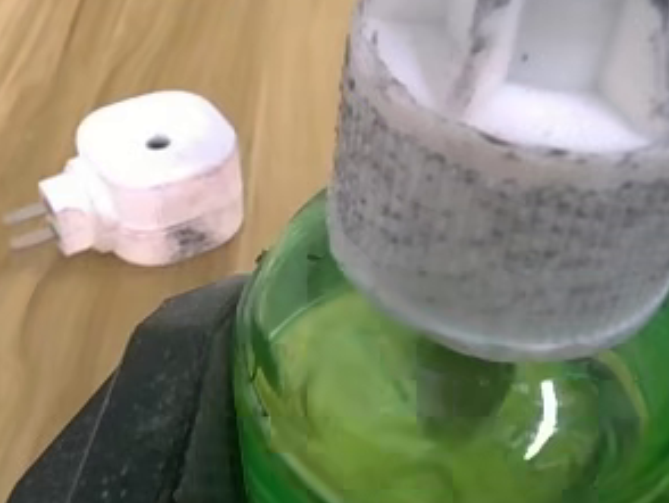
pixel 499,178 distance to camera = 2.1 in
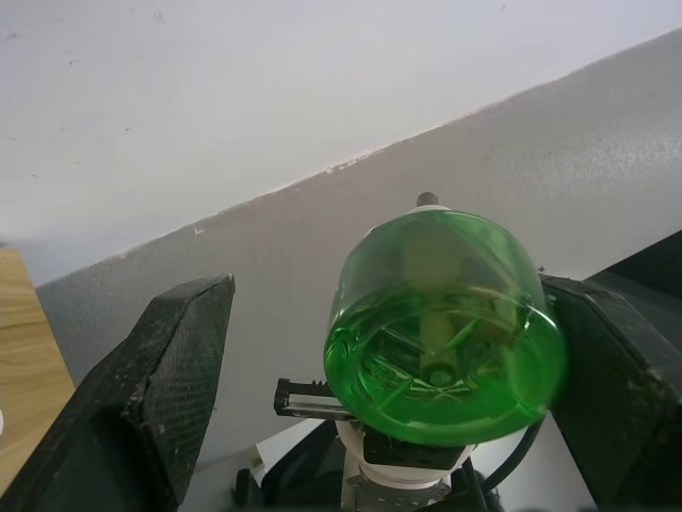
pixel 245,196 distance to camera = 27.6 in
